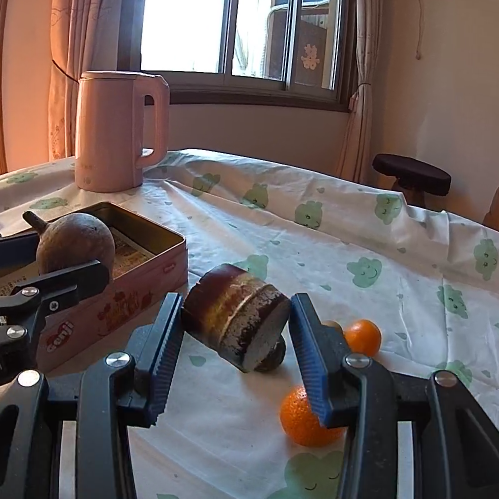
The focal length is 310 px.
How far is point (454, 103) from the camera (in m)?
1.794
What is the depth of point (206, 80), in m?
1.443
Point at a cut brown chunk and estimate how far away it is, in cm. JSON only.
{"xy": [237, 324], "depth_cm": 9.7}
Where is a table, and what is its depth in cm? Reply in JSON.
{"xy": [406, 257], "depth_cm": 37.9}
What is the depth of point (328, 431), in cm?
14.4
